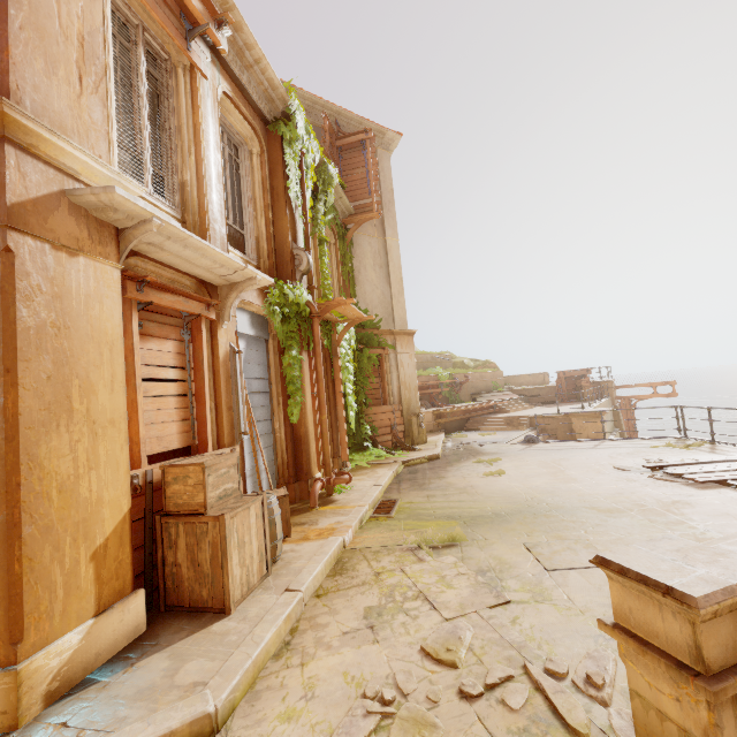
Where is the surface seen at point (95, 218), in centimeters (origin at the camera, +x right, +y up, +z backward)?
(-267, 147, -359)

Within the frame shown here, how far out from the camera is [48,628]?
2828mm

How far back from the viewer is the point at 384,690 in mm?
2723

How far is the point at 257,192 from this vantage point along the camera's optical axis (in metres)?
8.00

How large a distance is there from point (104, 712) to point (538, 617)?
358 cm

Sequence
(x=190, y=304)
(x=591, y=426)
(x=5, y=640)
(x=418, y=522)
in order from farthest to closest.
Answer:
(x=591, y=426)
(x=418, y=522)
(x=190, y=304)
(x=5, y=640)

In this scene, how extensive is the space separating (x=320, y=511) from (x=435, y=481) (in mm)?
3276

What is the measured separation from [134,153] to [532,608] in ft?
24.3

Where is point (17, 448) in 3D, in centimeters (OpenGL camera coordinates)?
(-263, -60, -277)

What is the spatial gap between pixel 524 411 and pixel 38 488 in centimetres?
2125

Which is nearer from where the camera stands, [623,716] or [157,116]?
[623,716]

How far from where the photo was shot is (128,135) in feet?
16.0

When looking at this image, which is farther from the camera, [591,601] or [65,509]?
[591,601]

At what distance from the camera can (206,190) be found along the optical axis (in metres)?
5.96

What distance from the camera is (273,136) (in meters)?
8.41

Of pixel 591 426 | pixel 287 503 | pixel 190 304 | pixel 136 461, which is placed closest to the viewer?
pixel 136 461

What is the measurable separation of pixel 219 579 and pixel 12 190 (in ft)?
12.8

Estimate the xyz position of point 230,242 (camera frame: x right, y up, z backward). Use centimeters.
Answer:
(-274, 251, -733)

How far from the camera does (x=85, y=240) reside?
347 cm

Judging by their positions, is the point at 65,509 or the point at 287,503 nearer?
the point at 65,509

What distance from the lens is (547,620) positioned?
3.42m

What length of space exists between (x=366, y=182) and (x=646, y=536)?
523 inches

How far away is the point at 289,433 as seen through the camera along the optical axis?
25.7 ft
